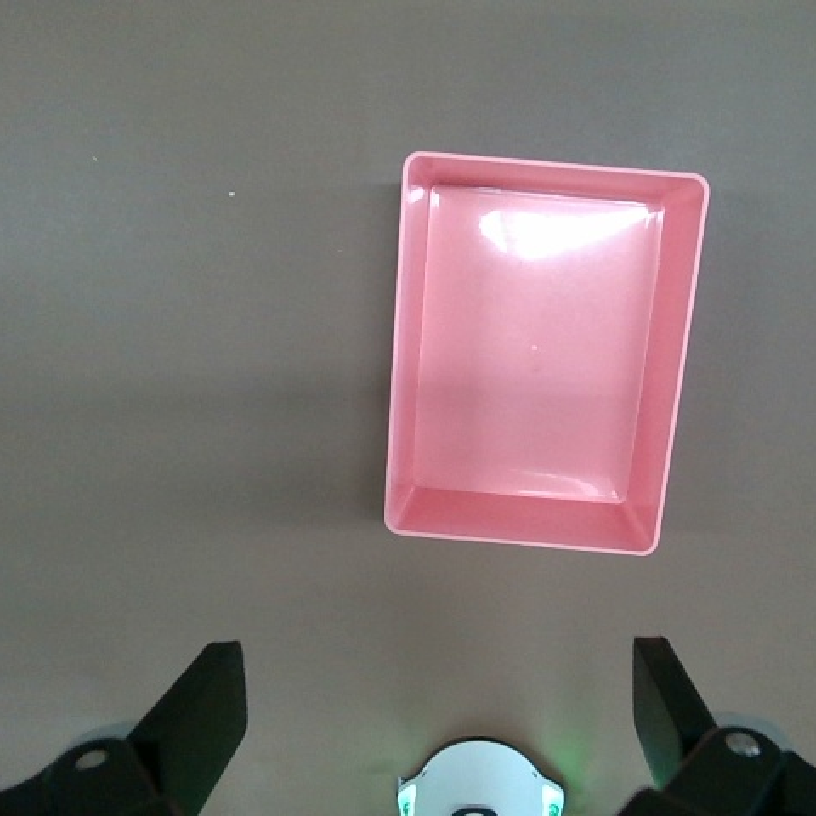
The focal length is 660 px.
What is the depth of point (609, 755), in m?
0.735
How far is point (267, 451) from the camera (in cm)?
67.3
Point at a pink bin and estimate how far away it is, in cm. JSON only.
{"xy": [544, 281], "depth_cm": 62.6}
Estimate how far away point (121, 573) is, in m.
0.709
